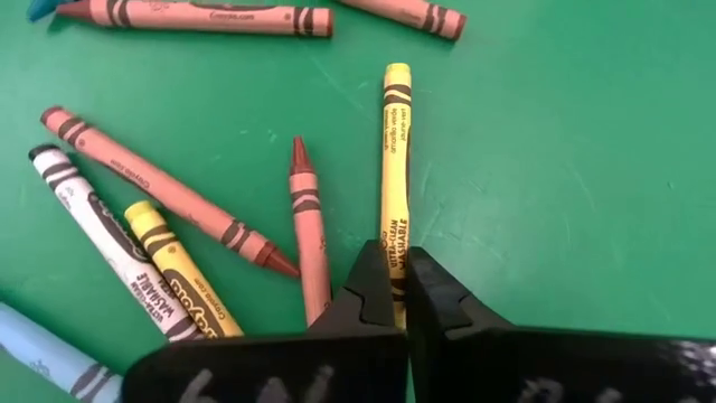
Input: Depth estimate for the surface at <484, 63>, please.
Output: Around 115 mm.
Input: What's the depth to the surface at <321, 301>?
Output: Around 96 mm.
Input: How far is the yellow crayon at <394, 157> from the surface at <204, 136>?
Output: Around 56 mm.
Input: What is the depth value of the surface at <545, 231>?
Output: Around 106 mm.
